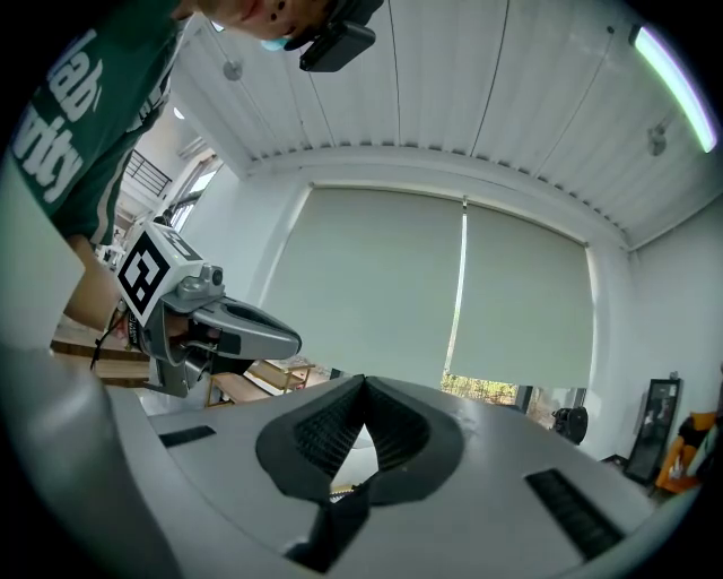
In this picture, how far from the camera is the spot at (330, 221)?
around 1793 mm
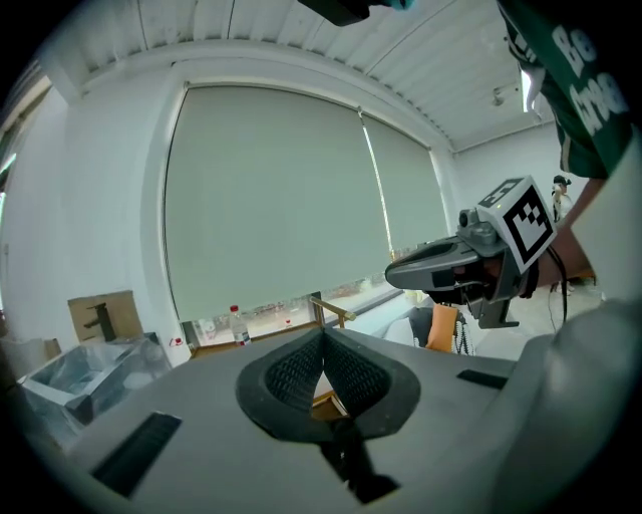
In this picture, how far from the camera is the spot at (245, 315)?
around 1031 mm
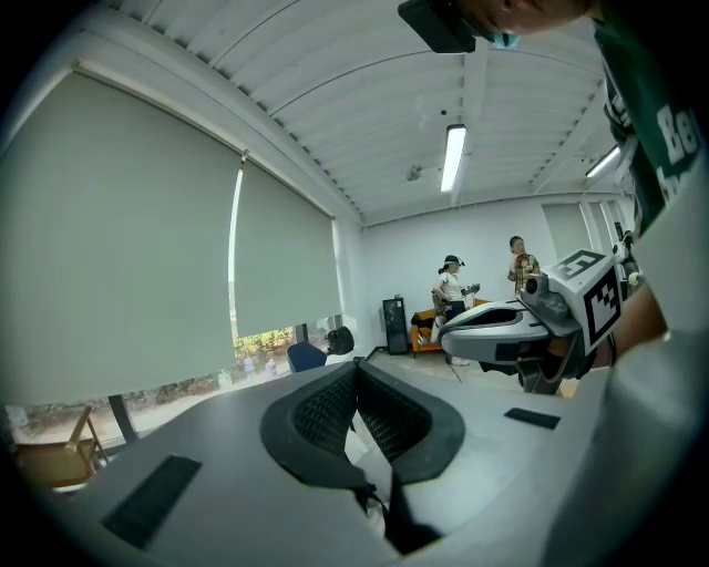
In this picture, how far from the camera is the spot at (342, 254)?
around 2984 mm
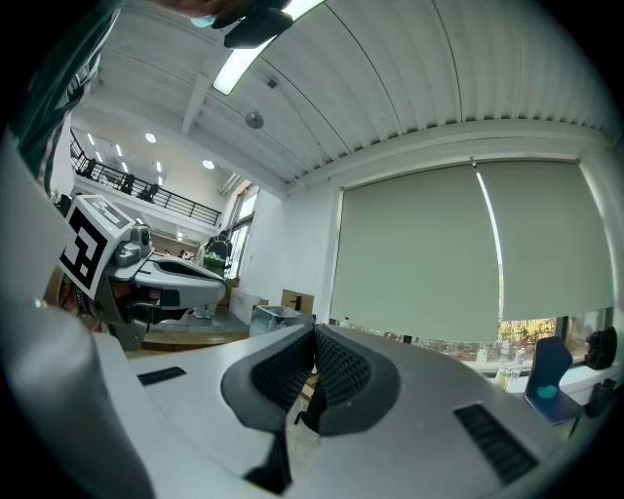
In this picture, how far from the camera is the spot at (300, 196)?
around 2613 mm
